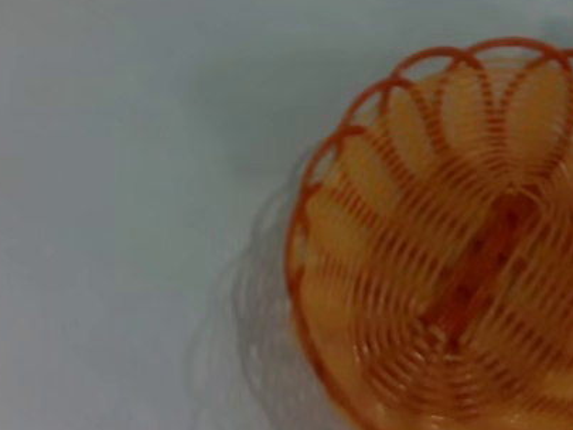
How far does the spot at pixel column 304, row 320 sit from the spot at pixel column 490, row 270? (in millimetres) Leave out the unit. -> 78
Measure the spot at pixel column 105, row 334 to the spot at pixel column 31, row 357, straight line. (in millimetres) Leave out the unit. -> 28
Depth-wise, the spot at pixel column 190, row 408 or the spot at pixel column 33, row 122: which comes first? -> spot at pixel column 190, row 408
depth of the spot at pixel column 331, row 326
(in millimetres) Leave out the unit. -> 330
Give me the direct distance from the spot at pixel column 331, row 326 to the spot at pixel column 190, row 408. (in millimetres) Leave out the unit. -> 61
